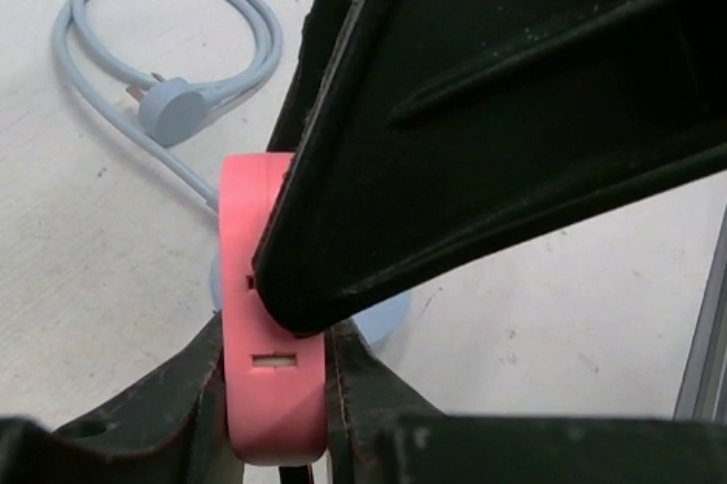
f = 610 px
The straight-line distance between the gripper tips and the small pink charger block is 52 millimetres.
